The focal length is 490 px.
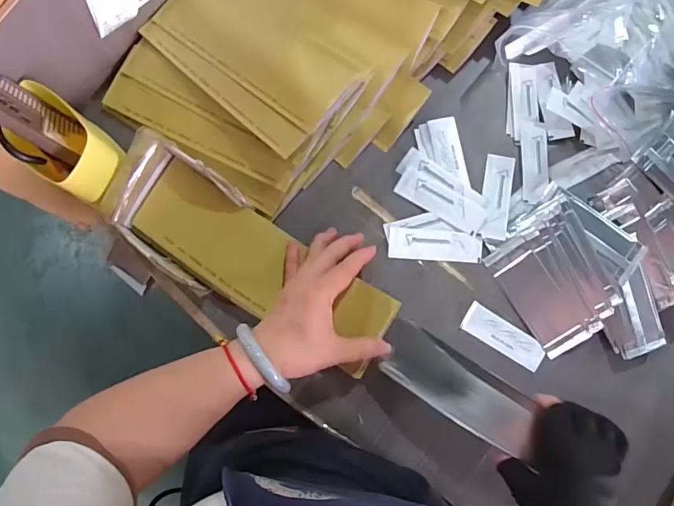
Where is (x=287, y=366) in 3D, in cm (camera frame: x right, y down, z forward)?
(-4.3, 9.1, 38.9)

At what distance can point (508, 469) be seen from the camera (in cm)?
37.2

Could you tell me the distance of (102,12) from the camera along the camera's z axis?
1.434 feet

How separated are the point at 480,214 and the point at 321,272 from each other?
0.169m

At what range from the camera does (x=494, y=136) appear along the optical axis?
0.484 metres

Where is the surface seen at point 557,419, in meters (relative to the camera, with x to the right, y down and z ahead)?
(0.177, 0.144, 0.362)

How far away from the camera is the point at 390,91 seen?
0.478m

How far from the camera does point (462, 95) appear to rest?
495mm

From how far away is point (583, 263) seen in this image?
1.421ft

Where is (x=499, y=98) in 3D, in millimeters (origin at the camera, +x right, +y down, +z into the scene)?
(172, -170, 490)

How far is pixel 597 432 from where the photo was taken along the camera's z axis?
0.343 metres

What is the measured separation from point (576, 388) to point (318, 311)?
265mm

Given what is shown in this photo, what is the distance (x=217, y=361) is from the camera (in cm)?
37.0

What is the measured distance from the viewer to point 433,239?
1.549 feet
